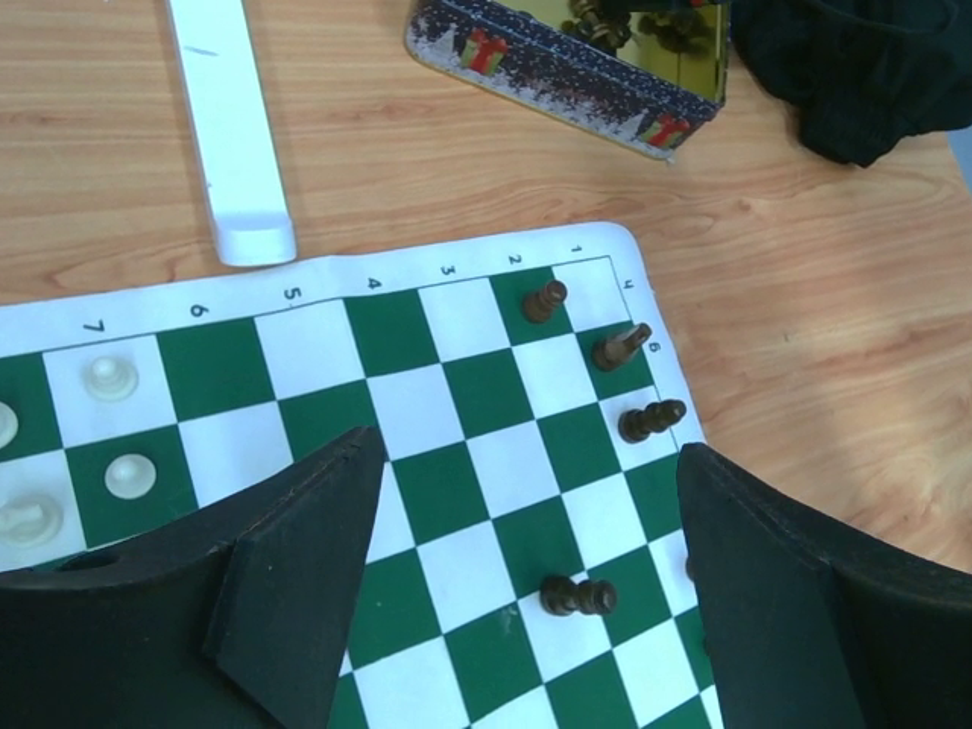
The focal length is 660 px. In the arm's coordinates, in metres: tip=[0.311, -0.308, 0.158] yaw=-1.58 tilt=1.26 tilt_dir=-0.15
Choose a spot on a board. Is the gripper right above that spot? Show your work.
Board: pixel (289, 353)
Where the gripper would land: (387, 524)
Offset right in the picture ≈ -0.049 m
Offset up in the picture ≈ 0.067 m
Picture right, in the arm's axes = (cos(yaw), sin(yaw)) = (cos(-1.58), sin(-1.58)) = (-0.009, -1.000)
Picture up, in the arm's axes = (-sin(yaw), cos(yaw)) = (1.000, -0.009)
Move = offset right × picture right + offset up × picture up = -0.049 × (-0.009, -1.000) + 0.067 × (1.000, -0.009) = (0.067, 0.048) m
Target = tip + move = (0.311, -0.308) + (0.067, 0.048) = (0.378, -0.260) m
Length of the move = √(0.067² + 0.048²) = 0.082 m
Lined up (within 0.02 m)? 0.082 ≥ 0.02, so no
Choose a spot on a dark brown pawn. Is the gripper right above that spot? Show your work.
Dark brown pawn: pixel (588, 599)
Where the gripper would land: (387, 524)
Offset right in the picture ≈ 0.076 m
Offset up in the picture ≈ -0.027 m
Picture right, in the arm's axes = (cos(yaw), sin(yaw)) = (cos(-1.58), sin(-1.58)) = (-0.009, -1.000)
Picture up, in the arm's axes = (-sin(yaw), cos(yaw)) = (1.000, -0.009)
Move = offset right × picture right + offset up × picture up = 0.076 × (-0.009, -1.000) + (-0.027) × (1.000, -0.009) = (-0.028, -0.076) m
Target = tip + move = (0.311, -0.308) + (-0.028, -0.076) = (0.283, -0.384) m
Length of the move = √((-0.028)² + (-0.076)²) = 0.081 m
Lined up (within 0.02 m)? 0.081 ≥ 0.02, so no
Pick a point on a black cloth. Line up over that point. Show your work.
Black cloth: pixel (892, 69)
Where the gripper would land: (387, 524)
Offset right in the picture ≈ 0.270 m
Offset up in the picture ≈ 0.289 m
Picture right, in the arm's axes = (cos(yaw), sin(yaw)) = (cos(-1.58), sin(-1.58)) = (-0.009, -1.000)
Picture up, in the arm's axes = (-sin(yaw), cos(yaw)) = (1.000, -0.009)
Move = offset right × picture right + offset up × picture up = 0.270 × (-0.009, -1.000) + 0.289 × (1.000, -0.009) = (0.287, -0.273) m
Target = tip + move = (0.311, -0.308) + (0.287, -0.273) = (0.598, -0.581) m
Length of the move = √(0.287² + (-0.273)²) = 0.396 m
Lined up before the move (within 0.02 m)? 0.396 ≥ 0.02, so no
